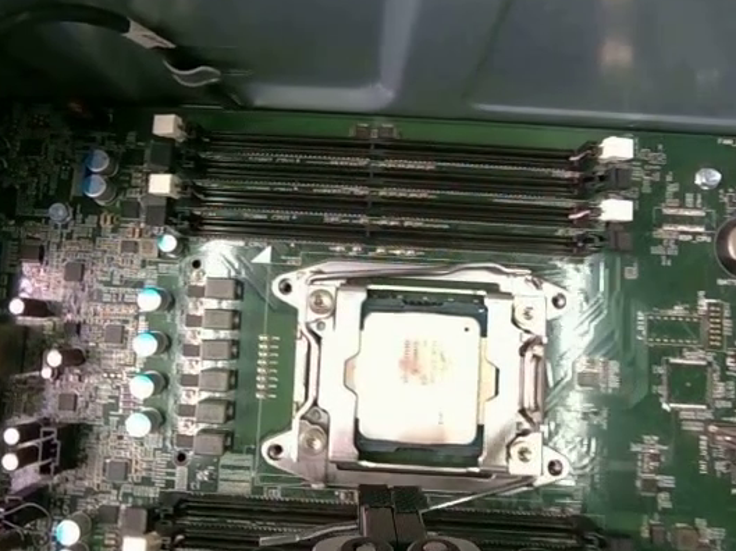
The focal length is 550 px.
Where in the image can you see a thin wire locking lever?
(468, 493)

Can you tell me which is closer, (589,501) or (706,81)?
(706,81)

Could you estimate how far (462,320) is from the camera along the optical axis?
0.183m

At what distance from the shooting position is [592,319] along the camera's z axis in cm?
19.2

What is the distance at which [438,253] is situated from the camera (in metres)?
0.191

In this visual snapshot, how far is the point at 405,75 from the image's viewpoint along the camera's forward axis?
0.562 feet

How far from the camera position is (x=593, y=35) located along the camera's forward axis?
0.144 m

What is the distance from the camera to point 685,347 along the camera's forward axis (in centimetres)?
19.2

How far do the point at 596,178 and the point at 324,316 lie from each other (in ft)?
0.330

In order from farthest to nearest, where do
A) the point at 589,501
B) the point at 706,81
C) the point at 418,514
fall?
the point at 589,501 > the point at 706,81 > the point at 418,514

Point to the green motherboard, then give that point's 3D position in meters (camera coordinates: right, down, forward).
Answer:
[711,338], at (0.119, 0.022, 0.193)

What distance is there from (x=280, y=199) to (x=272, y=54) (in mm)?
48

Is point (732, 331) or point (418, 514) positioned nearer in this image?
point (418, 514)

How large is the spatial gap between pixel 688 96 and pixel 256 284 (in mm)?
154

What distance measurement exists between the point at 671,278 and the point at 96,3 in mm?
198

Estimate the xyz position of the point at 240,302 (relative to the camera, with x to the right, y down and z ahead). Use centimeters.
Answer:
(-4.4, 0.9, 18.9)

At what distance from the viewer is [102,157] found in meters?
0.184

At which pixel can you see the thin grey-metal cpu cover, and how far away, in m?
[519, 377], 0.183 m

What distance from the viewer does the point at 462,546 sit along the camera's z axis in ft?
0.363

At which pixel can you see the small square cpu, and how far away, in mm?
(422, 373), 181 mm

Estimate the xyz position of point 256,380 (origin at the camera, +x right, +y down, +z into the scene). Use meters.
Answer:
(-0.038, 0.036, 0.187)
